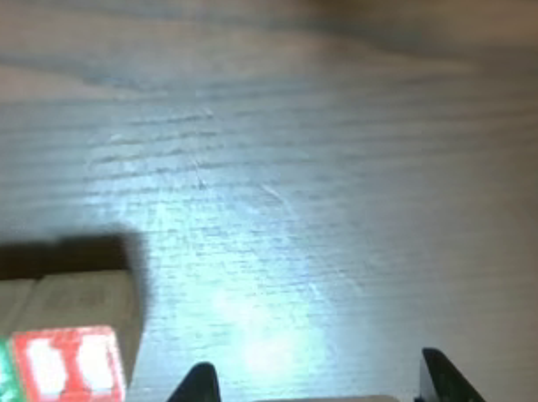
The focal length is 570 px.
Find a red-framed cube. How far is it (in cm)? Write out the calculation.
Location: (67, 358)
Opposite edges: (20, 373), (120, 363)
Size in pixels = sqrt((120 - 20)**2 + (373 - 363)**2) = 100 px
Physical size ~ 3.0 cm
Depth = focal length * physical size / size in pixels = 570 * 3.0 / 100 = 17.1 cm
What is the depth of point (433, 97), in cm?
17.7
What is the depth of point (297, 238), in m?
0.20
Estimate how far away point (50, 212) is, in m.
0.18
